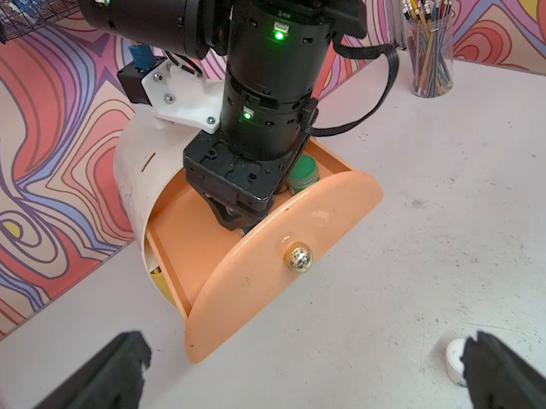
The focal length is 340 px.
Question: Between the spot at pixel (53,105) and the spot at pixel (308,236), what's the distance? Give it in centimetres.
Answer: 49.0 cm

Question: From where this photo was taken, how far away is the spot at pixel (452,327)? Give it in centimetres.
Answer: 39.4 cm

Question: Which is closer to where the photo was taken from, the spot at pixel (440,238) or the spot at pixel (296,151)?
Answer: the spot at pixel (296,151)

Question: For the spot at pixel (308,236) and the spot at pixel (53,105), which is farther from the camera?
Answer: the spot at pixel (53,105)

Question: What's the z-distance of the spot at pixel (480,298) from the camera? Give it in centimetres.
Answer: 40.1 cm

Question: Estimate the camera's range to the spot at pixel (377,380). Give it in centimetres.
Answer: 39.1 cm

